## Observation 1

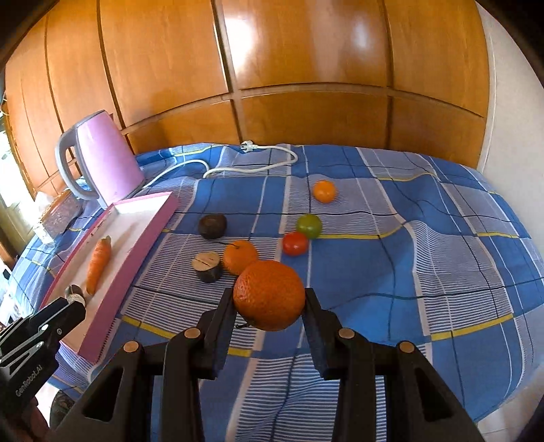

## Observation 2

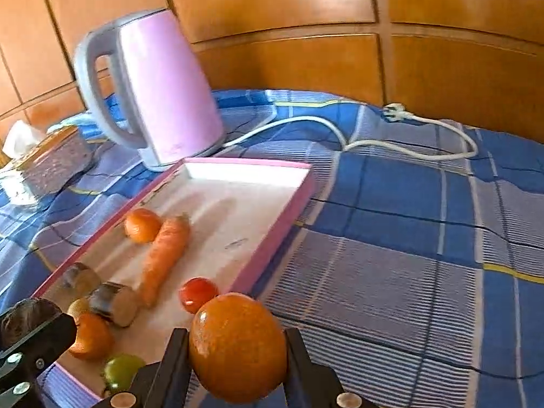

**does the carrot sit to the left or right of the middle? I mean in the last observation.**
left

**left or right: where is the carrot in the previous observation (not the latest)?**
left

